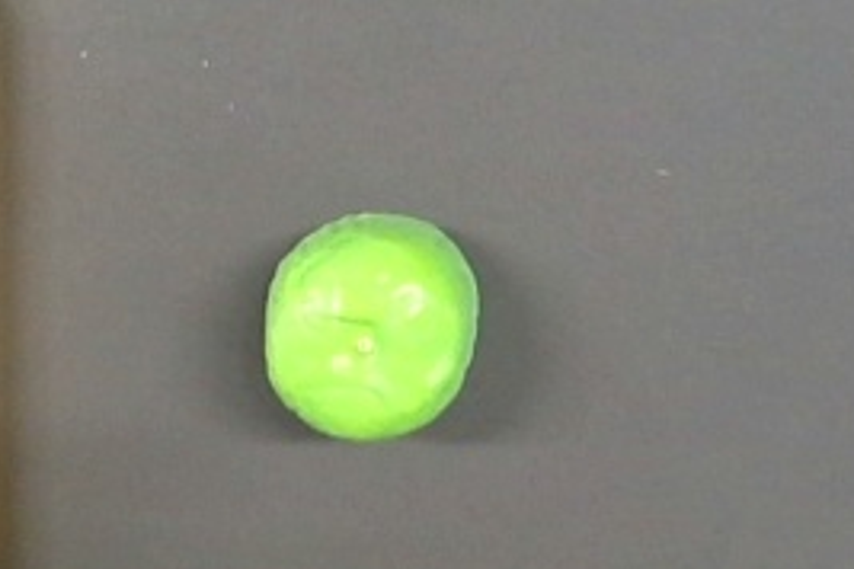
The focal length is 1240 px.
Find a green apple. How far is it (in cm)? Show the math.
Pixel: (372, 295)
Opposite edges: (372, 215), (372, 439)
Apparent size = 439 - 215 = 224 px
True size ≈ 7.1 cm
Distance = focal length · true size / apparent size = 1240 · 7.1 / 224 = 39.3 cm
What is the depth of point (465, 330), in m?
0.396
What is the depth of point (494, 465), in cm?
45.9
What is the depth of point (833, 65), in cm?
43.4
